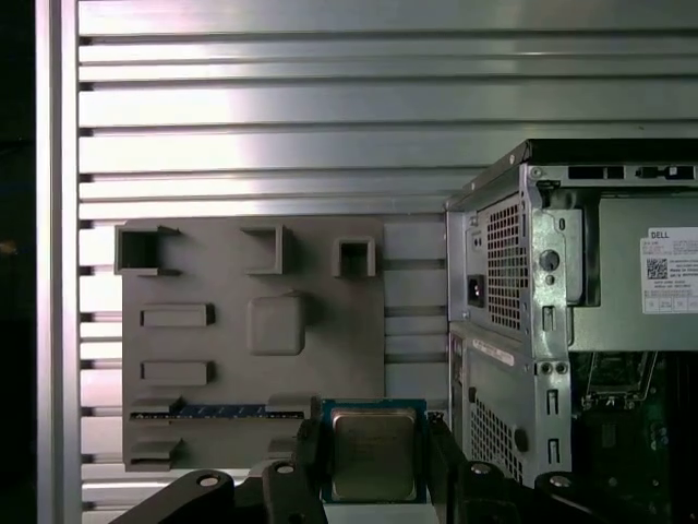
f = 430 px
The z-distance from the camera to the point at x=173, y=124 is 371 millimetres.
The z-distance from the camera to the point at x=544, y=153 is 199 millimetres.
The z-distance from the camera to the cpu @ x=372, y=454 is 145 millimetres.
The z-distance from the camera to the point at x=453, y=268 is 359 millimetres.
